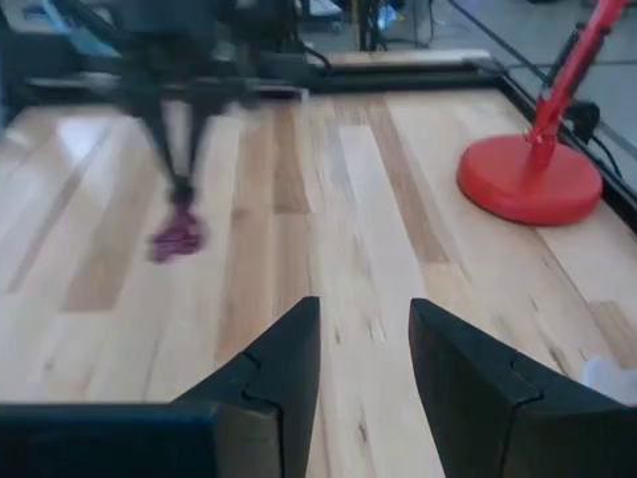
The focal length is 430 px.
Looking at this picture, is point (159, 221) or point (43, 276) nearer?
point (43, 276)

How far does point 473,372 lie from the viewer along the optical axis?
69 millimetres

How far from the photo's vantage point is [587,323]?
0.337 meters

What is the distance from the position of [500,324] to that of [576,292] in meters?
0.082

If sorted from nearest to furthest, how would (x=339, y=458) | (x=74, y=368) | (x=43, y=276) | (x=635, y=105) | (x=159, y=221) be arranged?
(x=339, y=458), (x=74, y=368), (x=43, y=276), (x=159, y=221), (x=635, y=105)

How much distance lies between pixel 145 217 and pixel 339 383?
267 mm

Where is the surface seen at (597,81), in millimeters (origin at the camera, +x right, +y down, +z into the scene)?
(1794, -1010, 2707)

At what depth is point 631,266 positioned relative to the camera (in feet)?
1.254

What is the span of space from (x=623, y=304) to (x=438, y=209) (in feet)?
0.597

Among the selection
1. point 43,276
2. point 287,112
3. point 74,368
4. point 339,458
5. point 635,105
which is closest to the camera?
point 339,458

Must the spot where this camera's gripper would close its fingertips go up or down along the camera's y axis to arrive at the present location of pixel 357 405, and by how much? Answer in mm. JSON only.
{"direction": "down", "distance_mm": 94}

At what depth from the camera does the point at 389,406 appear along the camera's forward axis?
0.289m

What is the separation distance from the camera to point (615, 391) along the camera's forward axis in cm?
25.7

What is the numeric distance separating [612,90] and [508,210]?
2.861m

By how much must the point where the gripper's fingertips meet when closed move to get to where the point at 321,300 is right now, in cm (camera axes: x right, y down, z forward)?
(-0.9, 3.3, 24.9)

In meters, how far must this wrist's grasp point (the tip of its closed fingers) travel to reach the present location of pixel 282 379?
0.047

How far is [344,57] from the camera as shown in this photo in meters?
0.730

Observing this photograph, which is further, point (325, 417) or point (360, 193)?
point (360, 193)

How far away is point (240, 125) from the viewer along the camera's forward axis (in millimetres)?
587

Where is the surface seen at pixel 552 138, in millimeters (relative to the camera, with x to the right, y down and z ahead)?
(247, -105, 446)

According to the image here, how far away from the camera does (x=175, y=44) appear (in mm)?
274

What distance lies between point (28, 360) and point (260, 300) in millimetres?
176

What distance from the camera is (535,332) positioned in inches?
13.06

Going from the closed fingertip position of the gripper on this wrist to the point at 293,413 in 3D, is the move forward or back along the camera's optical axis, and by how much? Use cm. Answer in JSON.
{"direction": "back", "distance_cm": 4.0}

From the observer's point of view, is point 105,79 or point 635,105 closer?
point 105,79

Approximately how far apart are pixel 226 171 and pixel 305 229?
0.455 feet

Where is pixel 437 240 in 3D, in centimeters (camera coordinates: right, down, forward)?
(11.4, 0.2, 41.1)
